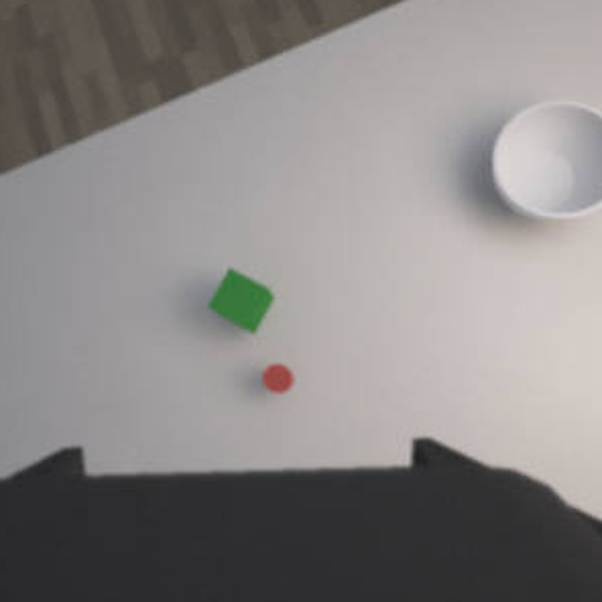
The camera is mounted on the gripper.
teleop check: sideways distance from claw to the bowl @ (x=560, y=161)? 0.274 m to the right
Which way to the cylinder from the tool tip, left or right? Right
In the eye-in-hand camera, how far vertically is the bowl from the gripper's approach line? 0.094 m up
